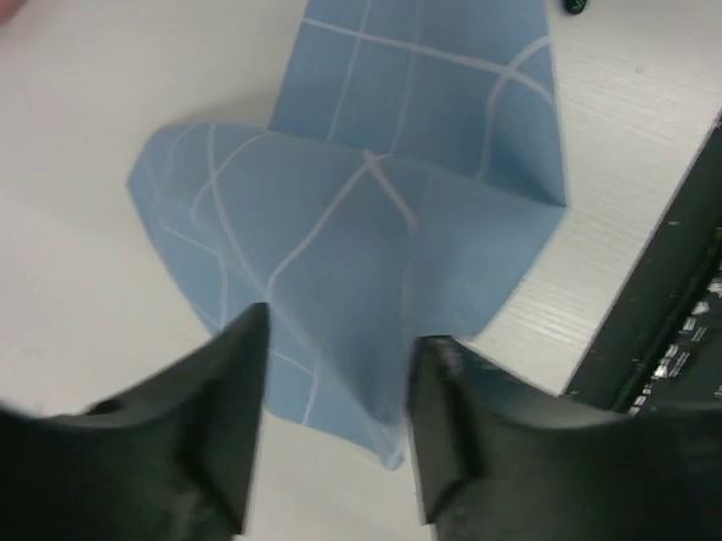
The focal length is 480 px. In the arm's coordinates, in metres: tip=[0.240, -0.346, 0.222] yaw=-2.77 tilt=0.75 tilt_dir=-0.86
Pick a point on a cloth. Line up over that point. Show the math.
Cloth: pixel (396, 199)
Spot straight below the gripper: (418, 225)
Offset right in the picture ≈ -0.016 m
Offset up in the picture ≈ 0.018 m
Picture right, in the arm's axes = (cos(yaw), sin(yaw)) = (cos(-2.77), sin(-2.77)) = (-0.932, -0.363)
Picture up, in the arm's axes = (-sin(yaw), cos(yaw)) = (0.363, -0.932)
Move = offset right × picture right + offset up × picture up = -0.016 × (-0.932, -0.363) + 0.018 × (0.363, -0.932) = (0.021, -0.011) m
Goal = tip + move = (0.240, -0.346) + (0.021, -0.011) = (0.261, -0.357) m
Length of the move = √(0.021² + (-0.011)²) = 0.024 m
Lined up before the move (within 0.02 m)? 0.024 ≥ 0.02, so no
